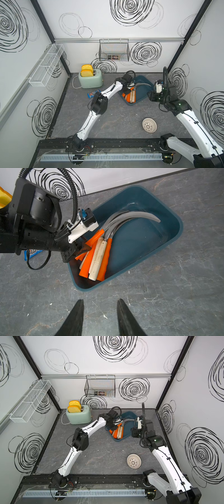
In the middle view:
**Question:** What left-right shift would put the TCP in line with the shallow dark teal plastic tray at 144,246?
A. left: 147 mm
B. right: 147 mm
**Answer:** B

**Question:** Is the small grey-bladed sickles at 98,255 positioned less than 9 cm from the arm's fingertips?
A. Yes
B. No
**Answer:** B

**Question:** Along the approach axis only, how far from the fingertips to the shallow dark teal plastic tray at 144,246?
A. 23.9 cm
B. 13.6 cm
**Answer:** A

